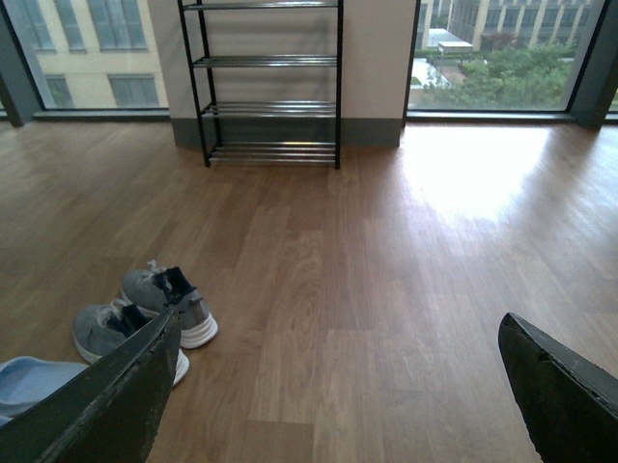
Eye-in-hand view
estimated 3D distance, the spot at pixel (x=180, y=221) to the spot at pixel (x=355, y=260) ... 526 millimetres.
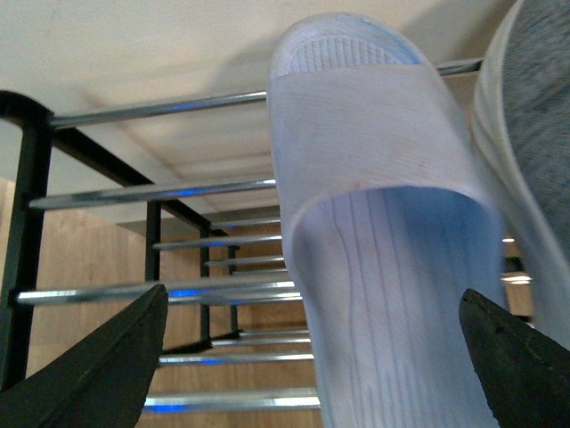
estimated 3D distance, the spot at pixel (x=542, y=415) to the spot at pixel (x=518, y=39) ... 165 millimetres.
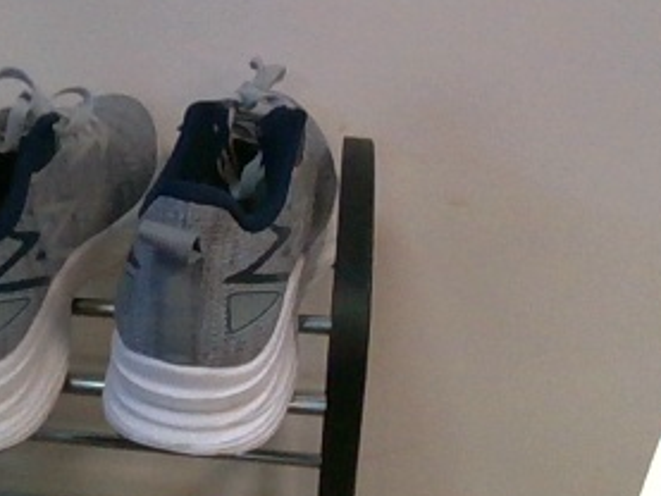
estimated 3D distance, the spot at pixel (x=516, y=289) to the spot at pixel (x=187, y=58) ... 266 millimetres.
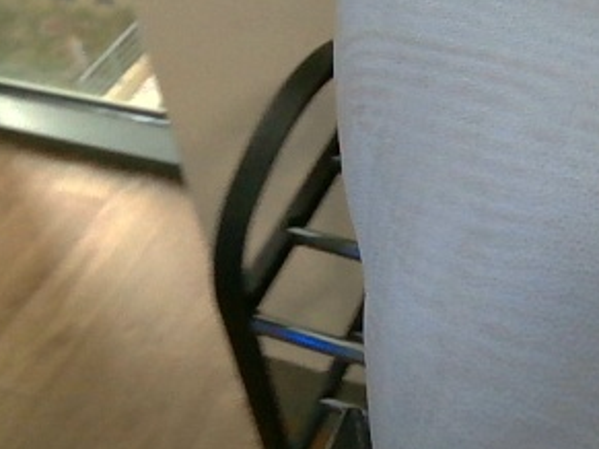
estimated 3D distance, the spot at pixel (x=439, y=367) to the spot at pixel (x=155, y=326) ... 1055 millimetres.
